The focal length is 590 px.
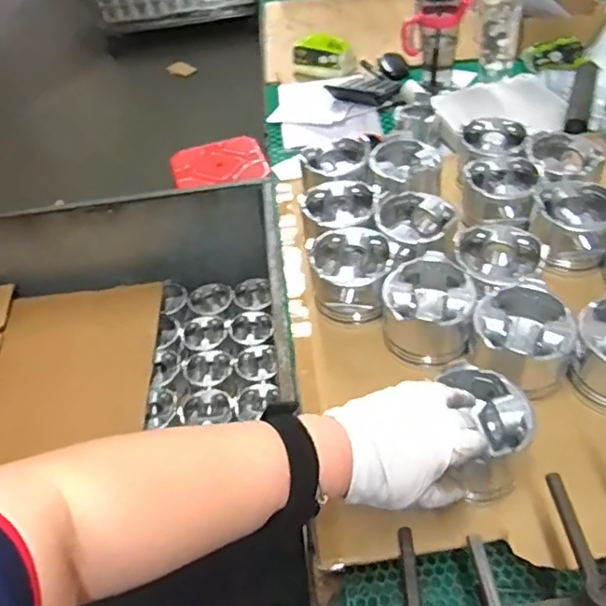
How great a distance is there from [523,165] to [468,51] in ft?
2.359

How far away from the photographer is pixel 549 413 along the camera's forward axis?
0.617 m

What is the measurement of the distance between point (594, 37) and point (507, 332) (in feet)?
3.755

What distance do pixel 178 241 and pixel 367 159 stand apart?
704mm

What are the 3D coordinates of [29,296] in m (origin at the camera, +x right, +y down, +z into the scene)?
(-0.666, -0.016, 1.458)

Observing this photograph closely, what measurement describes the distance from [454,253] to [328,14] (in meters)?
1.520

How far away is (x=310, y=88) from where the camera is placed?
1343mm

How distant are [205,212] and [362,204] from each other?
0.667 metres

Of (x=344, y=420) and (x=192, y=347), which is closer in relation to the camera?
(x=344, y=420)

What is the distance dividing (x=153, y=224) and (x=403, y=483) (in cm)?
111.1

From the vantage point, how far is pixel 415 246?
0.699 meters

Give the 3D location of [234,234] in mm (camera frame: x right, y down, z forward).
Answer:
(-166, -167, 1426)

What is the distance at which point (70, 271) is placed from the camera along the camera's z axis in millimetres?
1455

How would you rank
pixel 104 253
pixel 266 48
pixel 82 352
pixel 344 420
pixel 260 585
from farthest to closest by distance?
pixel 266 48, pixel 104 253, pixel 82 352, pixel 260 585, pixel 344 420

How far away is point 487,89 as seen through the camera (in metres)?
1.309

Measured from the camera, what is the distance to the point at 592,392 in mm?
622

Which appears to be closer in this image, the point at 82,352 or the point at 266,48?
the point at 82,352

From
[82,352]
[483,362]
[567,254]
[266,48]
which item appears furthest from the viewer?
[266,48]

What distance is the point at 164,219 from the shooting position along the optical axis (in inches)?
55.39

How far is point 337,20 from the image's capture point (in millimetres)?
1835

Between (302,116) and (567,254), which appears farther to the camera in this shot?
(302,116)

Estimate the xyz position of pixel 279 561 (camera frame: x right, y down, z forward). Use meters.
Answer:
(-0.046, 0.508, 1.170)

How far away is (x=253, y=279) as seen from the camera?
58.41 inches
